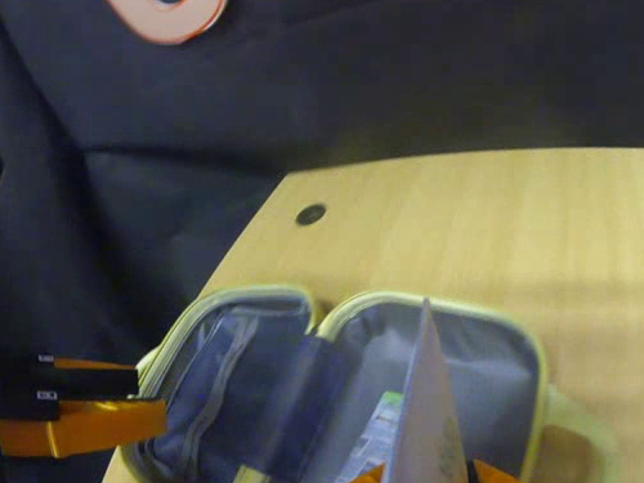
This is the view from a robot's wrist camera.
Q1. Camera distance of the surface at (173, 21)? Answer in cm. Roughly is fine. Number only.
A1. 50

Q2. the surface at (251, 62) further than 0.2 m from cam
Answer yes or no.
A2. Yes

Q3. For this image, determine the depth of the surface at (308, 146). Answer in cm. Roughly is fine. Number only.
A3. 69

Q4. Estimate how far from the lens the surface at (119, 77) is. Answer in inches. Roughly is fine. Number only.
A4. 24

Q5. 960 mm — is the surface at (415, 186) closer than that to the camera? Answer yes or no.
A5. Yes

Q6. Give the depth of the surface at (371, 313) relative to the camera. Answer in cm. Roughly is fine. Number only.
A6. 39

